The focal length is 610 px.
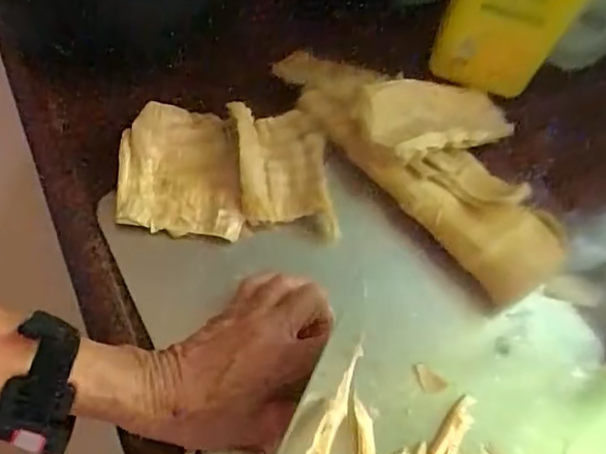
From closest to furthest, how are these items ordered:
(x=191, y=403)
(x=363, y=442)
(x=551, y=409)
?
(x=191, y=403) → (x=363, y=442) → (x=551, y=409)

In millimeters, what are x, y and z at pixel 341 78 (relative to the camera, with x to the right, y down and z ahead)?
(31, -124, 524)

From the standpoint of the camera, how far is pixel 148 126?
45.5cm

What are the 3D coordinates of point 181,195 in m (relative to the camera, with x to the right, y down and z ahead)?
(-0.090, -0.023, 0.446)

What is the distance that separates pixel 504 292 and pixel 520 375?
0.194 ft

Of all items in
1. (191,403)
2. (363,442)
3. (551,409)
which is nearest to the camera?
(191,403)

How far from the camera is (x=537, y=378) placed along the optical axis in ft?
1.439

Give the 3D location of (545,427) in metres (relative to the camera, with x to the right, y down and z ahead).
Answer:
(0.156, 0.131, 0.420)

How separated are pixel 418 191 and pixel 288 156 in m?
0.101

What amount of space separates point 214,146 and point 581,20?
12.61 inches

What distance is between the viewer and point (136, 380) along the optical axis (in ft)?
1.098

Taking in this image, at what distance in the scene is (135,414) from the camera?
328 millimetres

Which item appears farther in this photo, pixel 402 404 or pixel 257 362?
pixel 402 404

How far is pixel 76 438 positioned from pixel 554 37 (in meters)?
0.958

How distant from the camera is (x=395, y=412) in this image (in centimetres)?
40.8

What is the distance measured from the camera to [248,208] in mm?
448

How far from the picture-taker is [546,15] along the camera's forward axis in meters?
0.522

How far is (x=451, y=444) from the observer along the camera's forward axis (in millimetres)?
397

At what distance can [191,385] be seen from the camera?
13.35 inches

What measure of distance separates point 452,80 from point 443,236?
0.169 metres

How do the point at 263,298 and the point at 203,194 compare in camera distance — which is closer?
the point at 263,298

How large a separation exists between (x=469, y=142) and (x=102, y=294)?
297 millimetres
